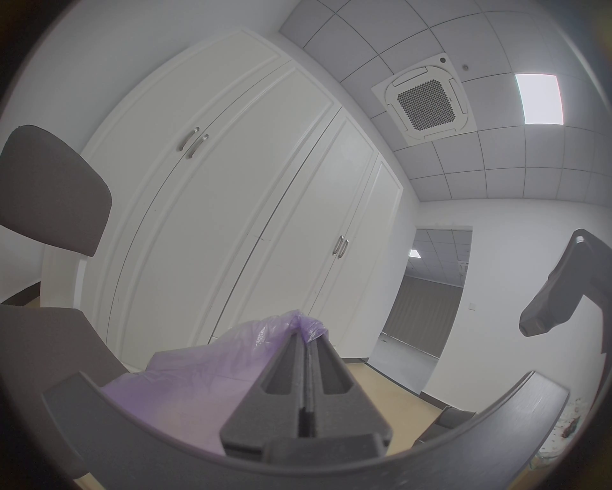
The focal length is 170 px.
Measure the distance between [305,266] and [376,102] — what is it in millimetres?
2088

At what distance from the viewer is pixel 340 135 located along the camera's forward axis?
79.6cm

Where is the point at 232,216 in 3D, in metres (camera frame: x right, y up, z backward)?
(-0.265, 0.105, -0.568)

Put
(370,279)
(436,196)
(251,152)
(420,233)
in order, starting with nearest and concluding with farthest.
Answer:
(251,152) → (370,279) → (436,196) → (420,233)

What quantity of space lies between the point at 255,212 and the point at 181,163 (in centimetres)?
32.5

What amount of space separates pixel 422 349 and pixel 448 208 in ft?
17.918

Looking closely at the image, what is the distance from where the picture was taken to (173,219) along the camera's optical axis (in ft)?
1.508

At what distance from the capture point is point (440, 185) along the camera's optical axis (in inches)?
79.63

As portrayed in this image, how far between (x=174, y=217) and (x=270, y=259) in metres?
0.387

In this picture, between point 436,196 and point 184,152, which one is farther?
point 436,196

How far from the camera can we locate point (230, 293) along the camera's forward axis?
58.5 cm

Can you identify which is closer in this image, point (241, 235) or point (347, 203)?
point (241, 235)

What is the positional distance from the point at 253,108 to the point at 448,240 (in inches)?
172.46

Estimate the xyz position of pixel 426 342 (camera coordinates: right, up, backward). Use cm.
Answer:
(447.4, -357.8, -470.4)

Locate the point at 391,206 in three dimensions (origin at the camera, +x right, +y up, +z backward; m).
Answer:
(0.625, 0.284, -1.100)

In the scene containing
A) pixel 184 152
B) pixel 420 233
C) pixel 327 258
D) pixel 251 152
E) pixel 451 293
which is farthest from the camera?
pixel 451 293

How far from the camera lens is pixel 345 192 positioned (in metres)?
0.844

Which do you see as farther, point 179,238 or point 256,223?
point 256,223

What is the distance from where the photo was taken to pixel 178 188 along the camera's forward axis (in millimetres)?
456

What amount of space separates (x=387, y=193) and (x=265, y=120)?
2.948 ft

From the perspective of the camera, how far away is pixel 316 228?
2.519 feet

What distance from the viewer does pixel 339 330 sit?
36.68 inches

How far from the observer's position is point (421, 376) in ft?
6.732
